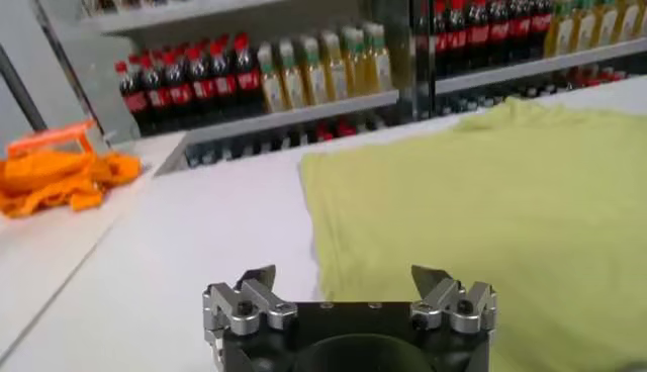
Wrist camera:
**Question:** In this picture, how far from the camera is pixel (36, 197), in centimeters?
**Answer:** Pixel (36, 197) appears at a camera distance of 49 cm.

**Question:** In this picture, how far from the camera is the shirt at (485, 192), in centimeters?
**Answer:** The shirt at (485, 192) appears at a camera distance of 35 cm.

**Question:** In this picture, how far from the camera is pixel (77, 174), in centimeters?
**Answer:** Pixel (77, 174) appears at a camera distance of 52 cm.

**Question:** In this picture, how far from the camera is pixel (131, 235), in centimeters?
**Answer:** Pixel (131, 235) appears at a camera distance of 39 cm.

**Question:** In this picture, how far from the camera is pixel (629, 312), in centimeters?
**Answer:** Pixel (629, 312) appears at a camera distance of 22 cm.

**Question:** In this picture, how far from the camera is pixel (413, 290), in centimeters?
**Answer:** Pixel (413, 290) appears at a camera distance of 26 cm.

